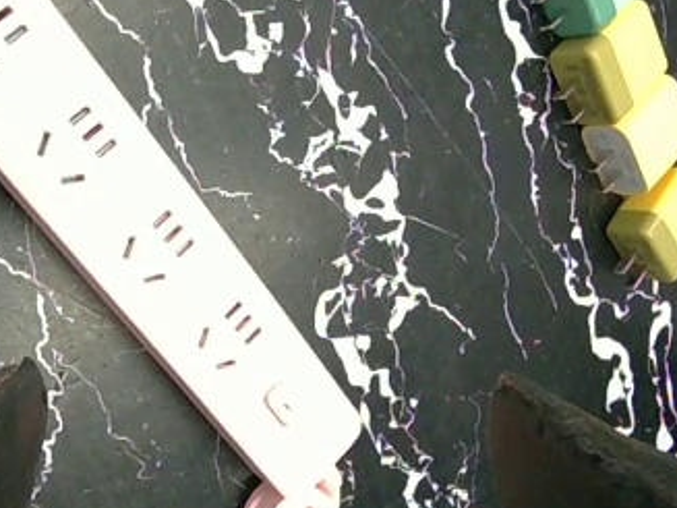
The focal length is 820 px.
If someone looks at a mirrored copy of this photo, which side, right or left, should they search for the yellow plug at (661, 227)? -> left
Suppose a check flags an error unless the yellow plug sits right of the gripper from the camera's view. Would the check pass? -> yes
